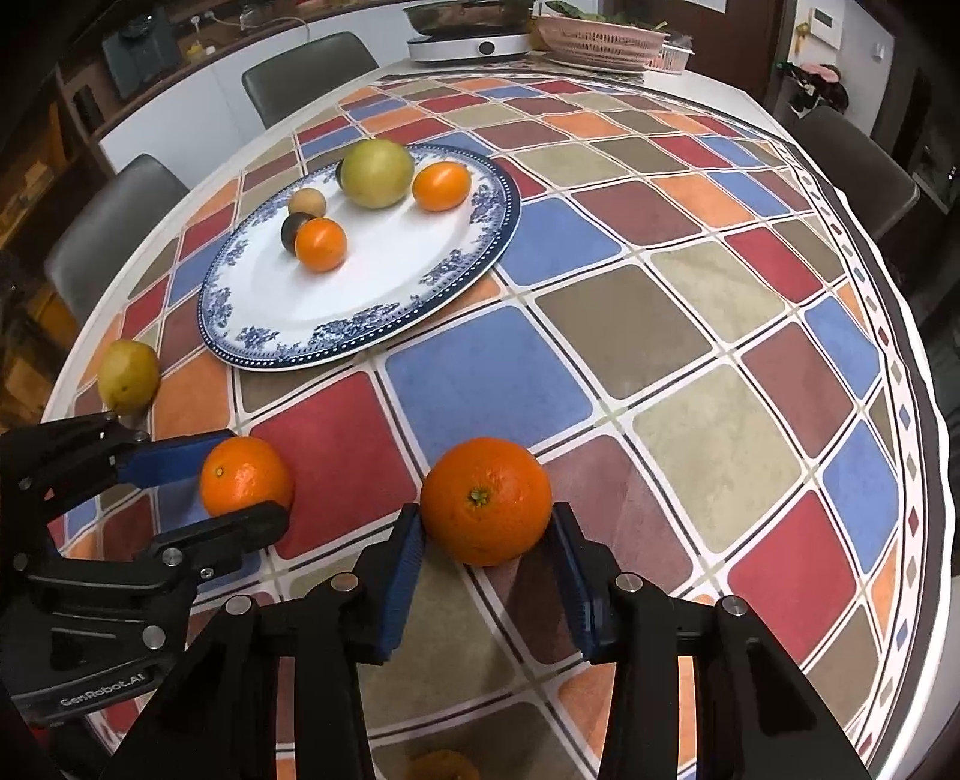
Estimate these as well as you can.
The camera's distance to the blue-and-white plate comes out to 17.8 cm.
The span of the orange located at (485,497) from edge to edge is 3.8 cm.
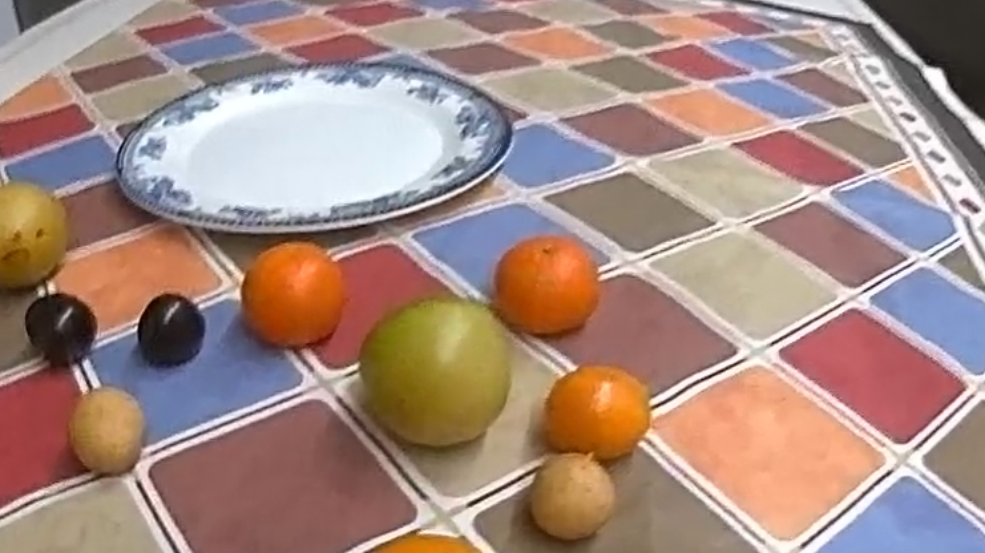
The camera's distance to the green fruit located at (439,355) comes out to 24.6 cm.
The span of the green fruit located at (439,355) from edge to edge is 4.6 cm.
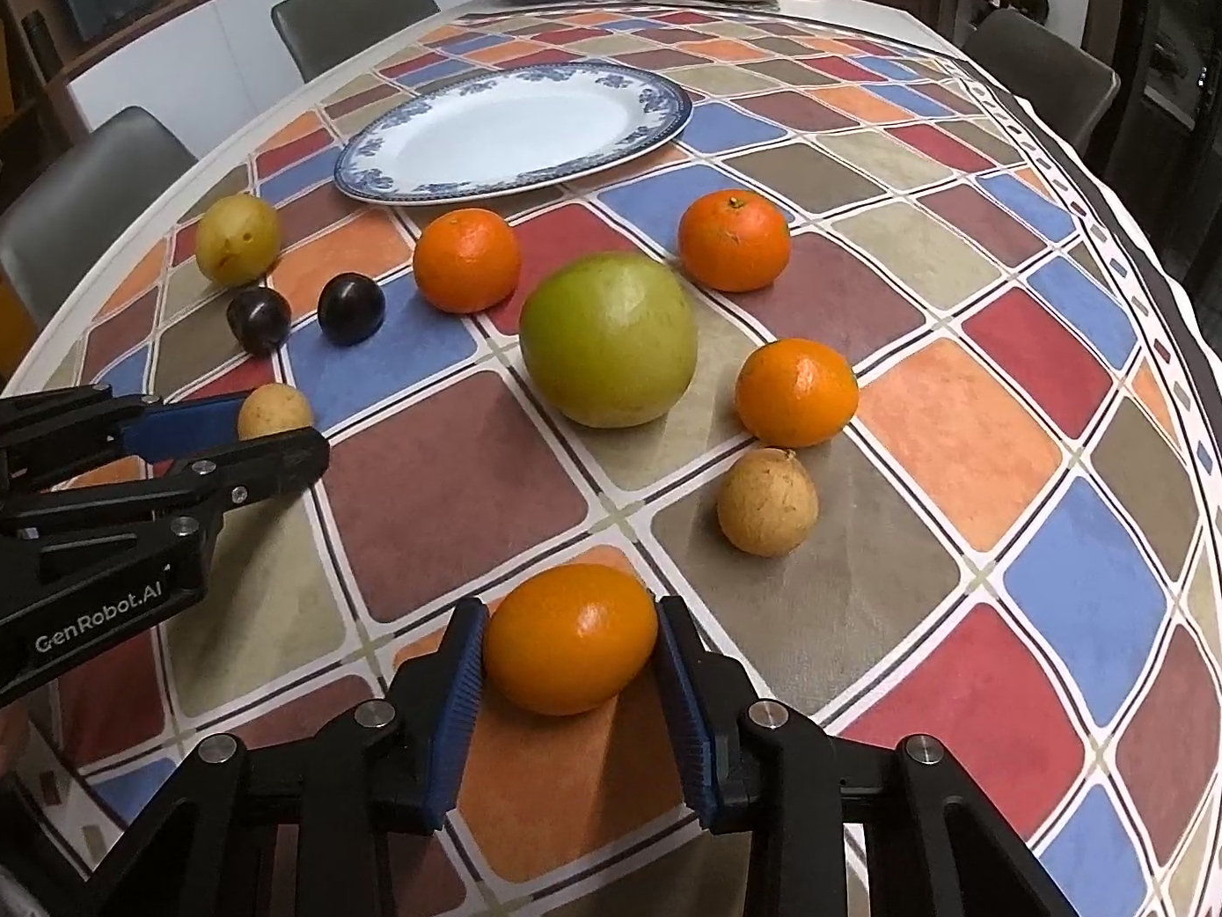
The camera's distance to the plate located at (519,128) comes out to 28.4 cm.
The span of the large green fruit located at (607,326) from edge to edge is 4.5 cm.
